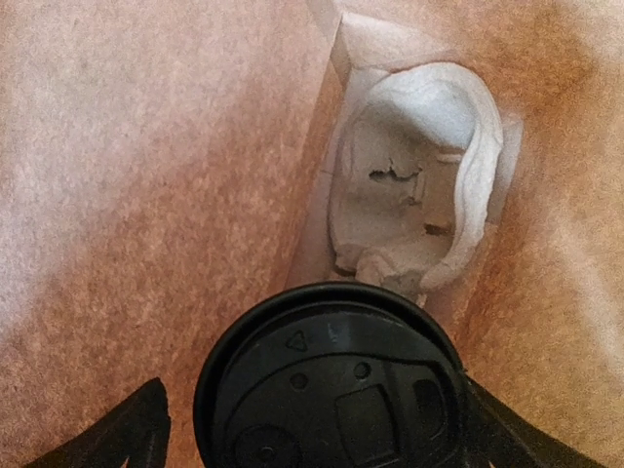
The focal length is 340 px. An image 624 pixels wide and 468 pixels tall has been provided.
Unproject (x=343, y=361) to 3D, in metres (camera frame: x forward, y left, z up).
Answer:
(0.080, -0.010, -0.033)

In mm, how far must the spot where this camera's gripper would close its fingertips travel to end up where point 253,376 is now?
24

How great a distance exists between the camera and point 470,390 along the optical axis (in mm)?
80

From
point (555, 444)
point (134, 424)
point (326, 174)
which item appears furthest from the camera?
point (326, 174)

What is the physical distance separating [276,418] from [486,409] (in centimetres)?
5.4

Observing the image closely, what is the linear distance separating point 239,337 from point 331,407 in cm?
3.6

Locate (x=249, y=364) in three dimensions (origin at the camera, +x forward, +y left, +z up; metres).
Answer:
(0.082, 0.014, -0.035)

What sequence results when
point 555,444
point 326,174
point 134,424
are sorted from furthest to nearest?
1. point 326,174
2. point 134,424
3. point 555,444

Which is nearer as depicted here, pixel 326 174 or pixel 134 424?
pixel 134 424

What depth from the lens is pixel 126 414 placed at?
0.070 meters

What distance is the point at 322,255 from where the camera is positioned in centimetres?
20.5

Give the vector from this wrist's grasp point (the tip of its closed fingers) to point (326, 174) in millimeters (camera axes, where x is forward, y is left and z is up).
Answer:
(108, -12, 86)

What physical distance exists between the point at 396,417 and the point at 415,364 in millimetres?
15

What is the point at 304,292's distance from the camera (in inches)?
3.62

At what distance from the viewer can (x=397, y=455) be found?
0.069 m

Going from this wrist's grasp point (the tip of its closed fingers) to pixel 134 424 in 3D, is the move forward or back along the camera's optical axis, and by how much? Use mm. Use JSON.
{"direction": "back", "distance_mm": 23}

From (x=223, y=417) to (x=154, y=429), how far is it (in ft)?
0.087

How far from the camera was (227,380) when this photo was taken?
0.081 m

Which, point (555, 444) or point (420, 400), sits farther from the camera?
point (420, 400)

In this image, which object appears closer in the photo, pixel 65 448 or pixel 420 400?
pixel 65 448

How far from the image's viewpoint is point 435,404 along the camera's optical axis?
0.247 feet

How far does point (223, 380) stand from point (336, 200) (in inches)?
5.47

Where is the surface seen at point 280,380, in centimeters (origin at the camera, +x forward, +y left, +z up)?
(8.0, 0.6, -3.8)

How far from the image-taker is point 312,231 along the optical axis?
0.673 feet

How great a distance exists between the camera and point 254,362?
0.271 feet

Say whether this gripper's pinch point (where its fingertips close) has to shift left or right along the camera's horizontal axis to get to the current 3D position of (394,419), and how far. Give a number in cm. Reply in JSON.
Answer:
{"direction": "right", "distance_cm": 2.1}
